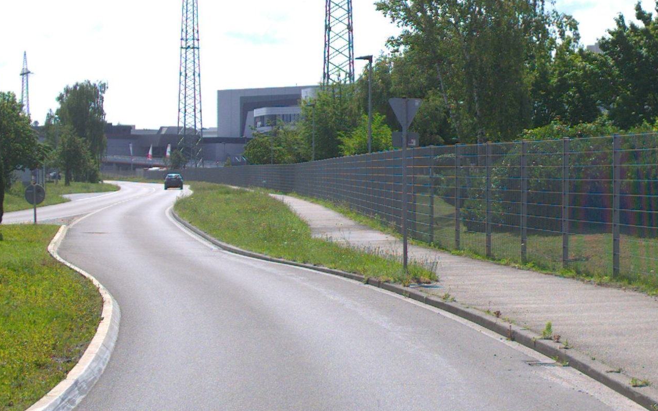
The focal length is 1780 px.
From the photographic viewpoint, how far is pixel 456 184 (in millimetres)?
36027

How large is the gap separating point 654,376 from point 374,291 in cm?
1160

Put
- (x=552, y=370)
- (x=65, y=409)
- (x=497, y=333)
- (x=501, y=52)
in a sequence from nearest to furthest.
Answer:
(x=65, y=409), (x=552, y=370), (x=497, y=333), (x=501, y=52)

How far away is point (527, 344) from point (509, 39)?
30.7 metres

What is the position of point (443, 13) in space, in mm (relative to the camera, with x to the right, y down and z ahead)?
(3216, -5359, 50058)

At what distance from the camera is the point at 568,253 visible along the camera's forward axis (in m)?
32.3

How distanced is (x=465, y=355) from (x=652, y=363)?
90.1 inches

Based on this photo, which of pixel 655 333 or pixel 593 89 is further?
pixel 593 89

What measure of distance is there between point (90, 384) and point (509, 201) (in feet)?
62.9

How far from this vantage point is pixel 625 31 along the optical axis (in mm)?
67502

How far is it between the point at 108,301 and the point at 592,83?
5712 centimetres

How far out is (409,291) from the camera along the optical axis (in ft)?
82.4

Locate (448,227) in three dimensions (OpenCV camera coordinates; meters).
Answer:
(2.47, 0.45, 36.80)

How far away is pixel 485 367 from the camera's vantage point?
15.6 meters

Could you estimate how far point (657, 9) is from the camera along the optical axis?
69.0m

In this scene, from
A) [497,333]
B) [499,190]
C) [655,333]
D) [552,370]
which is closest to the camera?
[552,370]

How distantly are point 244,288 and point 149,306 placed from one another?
3.82 m

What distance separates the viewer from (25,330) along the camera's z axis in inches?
653

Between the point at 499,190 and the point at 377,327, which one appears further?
the point at 499,190

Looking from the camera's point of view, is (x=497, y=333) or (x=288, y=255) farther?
(x=288, y=255)

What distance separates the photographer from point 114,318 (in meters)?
18.3

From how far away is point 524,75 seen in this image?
48.3m

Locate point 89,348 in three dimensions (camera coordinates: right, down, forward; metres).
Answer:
(-2.11, 1.25, 15.76)
